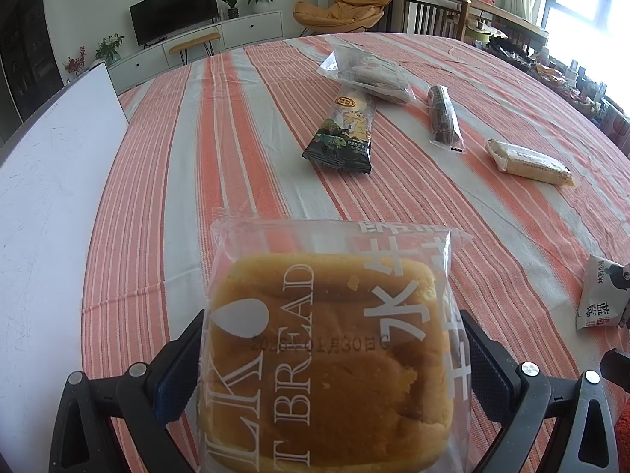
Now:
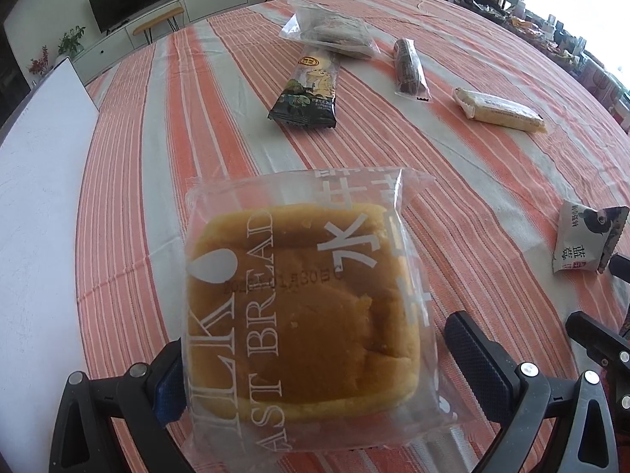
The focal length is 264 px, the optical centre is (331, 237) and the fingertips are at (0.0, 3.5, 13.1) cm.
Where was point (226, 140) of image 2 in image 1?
[257, 174]
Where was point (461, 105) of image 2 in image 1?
[494, 157]
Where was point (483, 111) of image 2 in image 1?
[515, 164]
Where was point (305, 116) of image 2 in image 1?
[340, 159]
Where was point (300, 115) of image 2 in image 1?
[336, 157]
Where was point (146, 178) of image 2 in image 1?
[169, 201]
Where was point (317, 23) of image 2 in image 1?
[354, 63]
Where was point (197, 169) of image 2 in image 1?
[224, 200]
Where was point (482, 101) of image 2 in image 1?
[514, 154]
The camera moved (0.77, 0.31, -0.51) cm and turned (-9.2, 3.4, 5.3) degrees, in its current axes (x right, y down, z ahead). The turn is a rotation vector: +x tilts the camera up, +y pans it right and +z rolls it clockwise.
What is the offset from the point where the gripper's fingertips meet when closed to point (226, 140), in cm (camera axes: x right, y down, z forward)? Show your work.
Match in image 1: (257, 174)
Lens distortion: too large to triangulate
Estimated depth ≈ 16.3 cm
Right of the camera ≈ -7.3 cm
Down from the camera ≈ -6.7 cm
Offset = (right, down, depth) − fingertips = (-7.3, -6.7, 16.3) − (0.0, 3.5, 13.1) = (-7.3, -10.2, 3.2) cm
Is that point where the fingertips would close? no
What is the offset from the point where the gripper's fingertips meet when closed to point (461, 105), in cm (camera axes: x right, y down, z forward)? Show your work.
Match in image 1: (494, 157)
Lens distortion: too large to triangulate
Estimated depth ≈ 17.0 cm
Right of the camera ≈ 10.2 cm
Down from the camera ≈ -10.3 cm
Offset = (right, down, depth) − fingertips = (10.2, -10.3, 17.0) − (0.0, 3.5, 13.1) = (10.2, -13.8, 3.9) cm
Is that point where the fingertips would close? no
